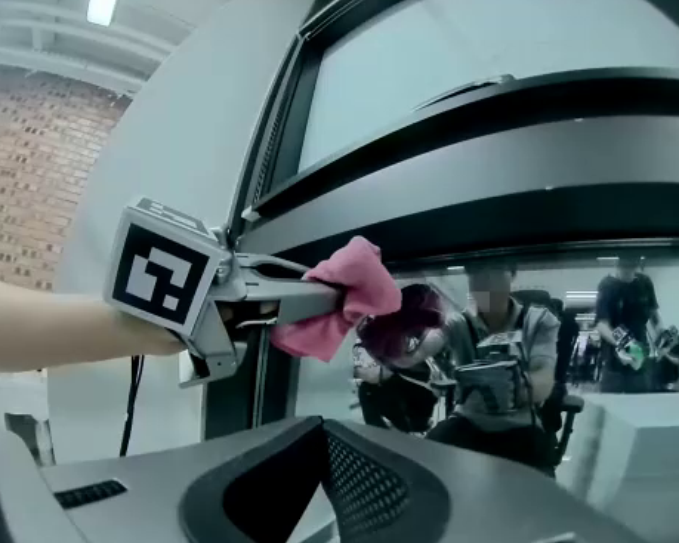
distance the cloth seen at (367,278) and the spot at pixel (519,244)
(in cm) A rough figure will do.
14 cm
What's the camera depth reading for the cloth seen at (367,278) in cm? A rough figure will do.
19 cm
Give the 3D distance separating the spot at pixel (391,295) and the spot at pixel (345,169). (in cm) A rough figure will do.
14 cm
If you measured from the camera, how much farther would the spot at pixel (170,417) be than the spot at pixel (153,230) in cm? A rough figure will do.
15 cm
